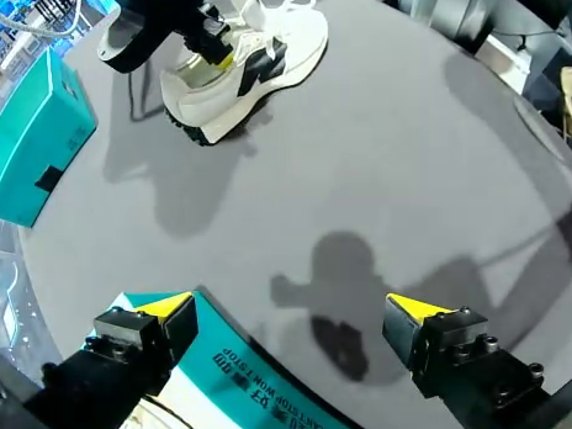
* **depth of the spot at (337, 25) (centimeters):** 38.6
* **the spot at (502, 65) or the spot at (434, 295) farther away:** spot at (502, 65)
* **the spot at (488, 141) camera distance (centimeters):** 29.8
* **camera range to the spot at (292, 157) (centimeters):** 33.3
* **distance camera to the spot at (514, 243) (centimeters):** 26.1
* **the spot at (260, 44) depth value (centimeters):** 28.2
